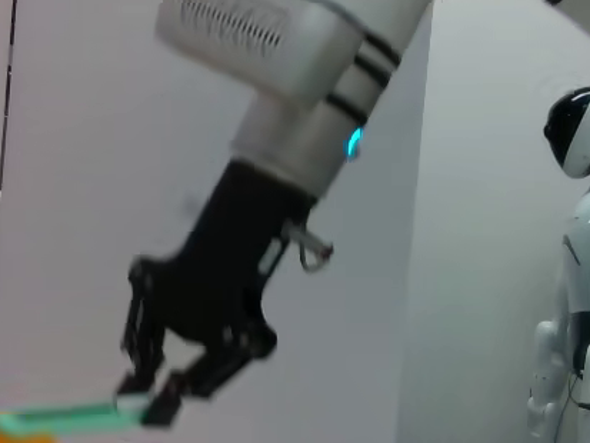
[request] Measure point [502, 356] to point [525, 17], straight line.
a) 6.5 ft
b) 13.7 ft
c) 1.5 ft
d) 3.1 ft
[reply] d
[request] Would you say point [525, 17] sits under 3.3 ft away from the camera?
a) Yes
b) No
[reply] b
[request] depth check: point [63, 127] beyond point [586, 63]?
a) No
b) Yes
[reply] a
[request] In the actual world, point [586, 63] is how far from point [409, 347]?
a) 3.1 ft
b) 1.9 ft
c) 7.7 ft
d) 4.9 ft
[reply] a
[request] Quick sanity check: point [502, 356] more than 4 ft out from the camera?
a) Yes
b) No
[reply] a
